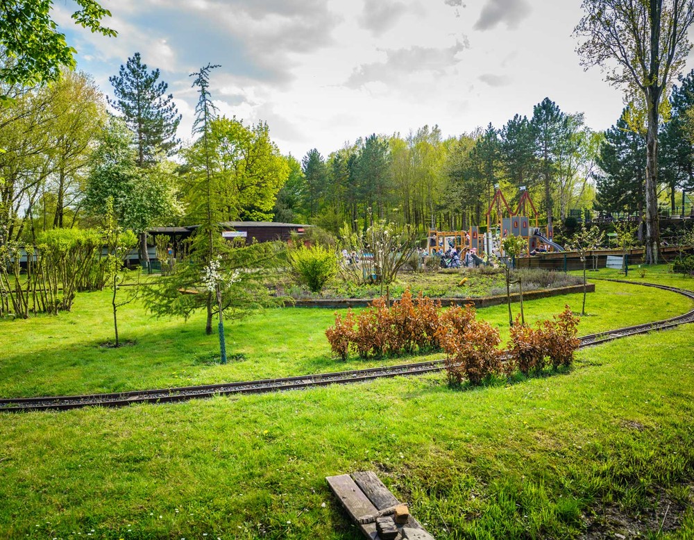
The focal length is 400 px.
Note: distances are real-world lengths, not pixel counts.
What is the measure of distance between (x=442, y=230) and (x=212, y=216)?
48.9 metres

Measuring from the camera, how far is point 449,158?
4641 centimetres

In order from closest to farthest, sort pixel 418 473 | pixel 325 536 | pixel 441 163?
1. pixel 325 536
2. pixel 418 473
3. pixel 441 163

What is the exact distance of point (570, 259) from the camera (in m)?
25.0

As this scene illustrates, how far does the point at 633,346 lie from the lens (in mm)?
8117

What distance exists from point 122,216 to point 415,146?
35.5 meters

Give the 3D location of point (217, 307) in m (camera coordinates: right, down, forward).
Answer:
(-3.59, 1.05, 11.15)

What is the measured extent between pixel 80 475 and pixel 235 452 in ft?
5.00

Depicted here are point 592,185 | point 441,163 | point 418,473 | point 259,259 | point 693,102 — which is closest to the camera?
point 418,473

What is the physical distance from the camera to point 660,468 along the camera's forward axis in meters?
3.89

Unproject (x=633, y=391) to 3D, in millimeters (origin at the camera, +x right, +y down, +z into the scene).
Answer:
(3841, 1634, 5387)

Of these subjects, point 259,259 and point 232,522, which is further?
point 259,259

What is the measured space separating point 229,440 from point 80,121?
2929 centimetres

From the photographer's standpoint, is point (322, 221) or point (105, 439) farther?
point (322, 221)

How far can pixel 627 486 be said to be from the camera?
3701 millimetres

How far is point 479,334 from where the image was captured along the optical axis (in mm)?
6699

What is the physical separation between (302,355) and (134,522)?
604cm

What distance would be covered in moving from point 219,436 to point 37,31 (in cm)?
833

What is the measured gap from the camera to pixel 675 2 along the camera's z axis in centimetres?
2211

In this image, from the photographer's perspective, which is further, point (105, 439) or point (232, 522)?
point (105, 439)

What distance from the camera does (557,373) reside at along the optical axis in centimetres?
684

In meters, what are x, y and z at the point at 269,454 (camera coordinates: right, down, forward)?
(-0.83, 1.98, 4.32)

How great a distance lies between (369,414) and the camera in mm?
5297
